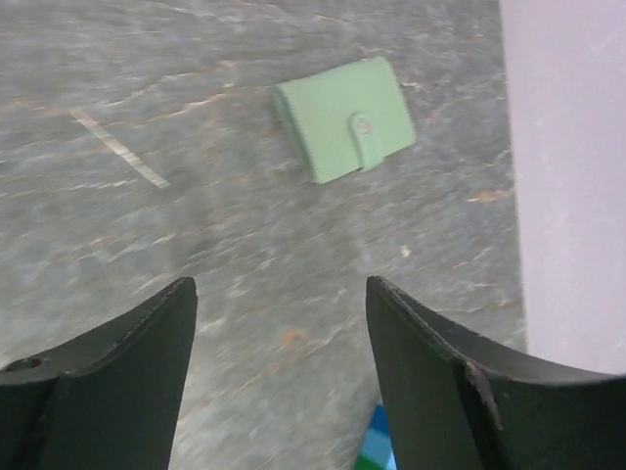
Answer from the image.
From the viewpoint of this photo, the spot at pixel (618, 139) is 15.1 inches away.
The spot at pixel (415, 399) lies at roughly 3.7 inches from the camera.
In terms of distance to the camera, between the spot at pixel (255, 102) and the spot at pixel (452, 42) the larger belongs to the spot at pixel (452, 42).
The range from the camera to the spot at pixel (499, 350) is 3.4 inches.
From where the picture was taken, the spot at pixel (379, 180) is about 13.9 inches away.
